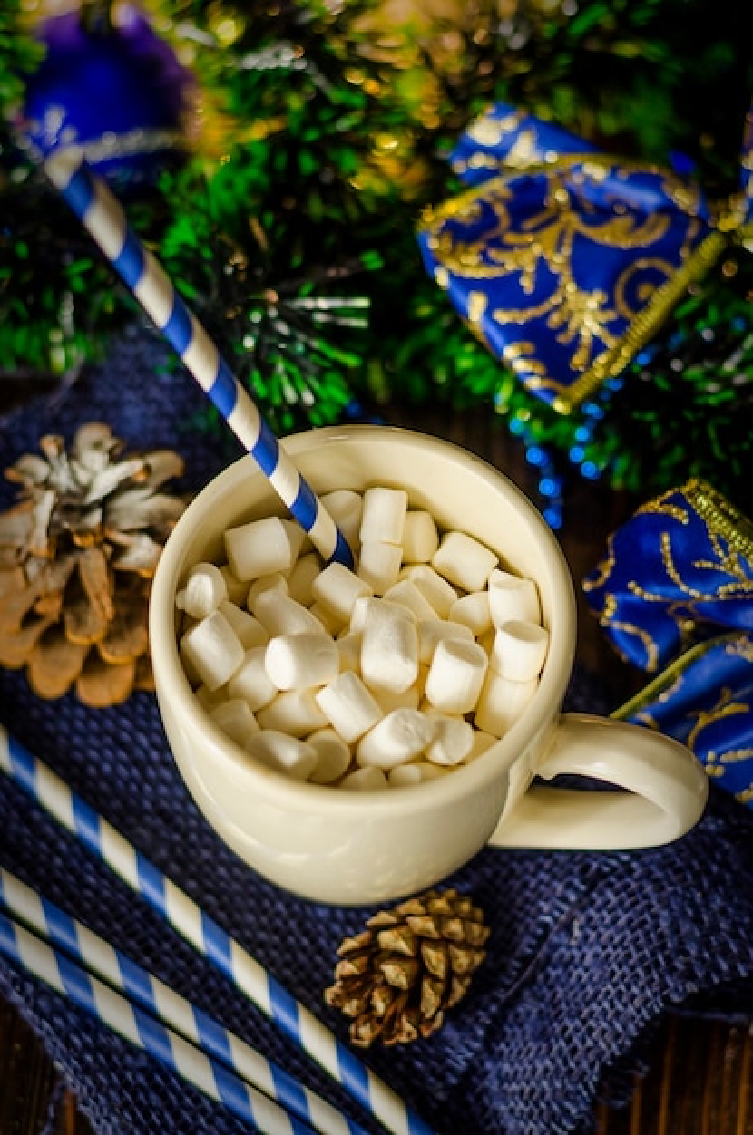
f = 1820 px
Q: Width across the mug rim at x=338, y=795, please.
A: 8.5 centimetres
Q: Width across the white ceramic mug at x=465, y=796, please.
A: 9.2 centimetres
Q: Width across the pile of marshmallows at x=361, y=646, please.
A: 7.6 centimetres
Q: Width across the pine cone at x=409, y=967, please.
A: 2.7 centimetres
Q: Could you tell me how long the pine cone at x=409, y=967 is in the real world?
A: 3.9 centimetres
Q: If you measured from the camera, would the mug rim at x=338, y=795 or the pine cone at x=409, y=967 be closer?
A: the mug rim
